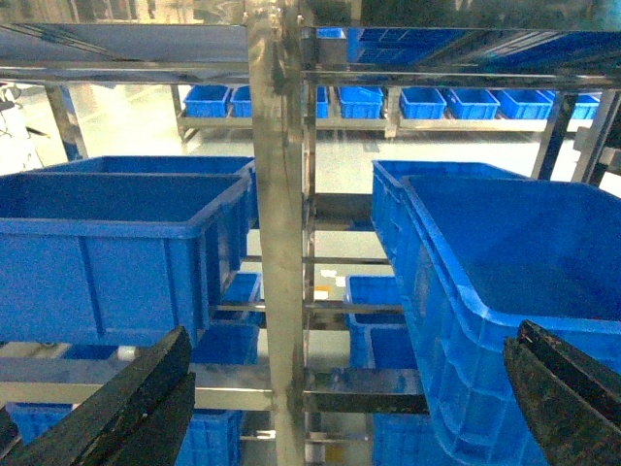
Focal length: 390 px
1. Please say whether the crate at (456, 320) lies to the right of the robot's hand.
yep
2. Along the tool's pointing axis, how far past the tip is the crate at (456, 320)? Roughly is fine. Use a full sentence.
The axial distance from the jaws to the crate at (456, 320) is 18 centimeters.
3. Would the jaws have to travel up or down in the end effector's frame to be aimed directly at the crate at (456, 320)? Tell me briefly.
It's down in the gripper's frame.
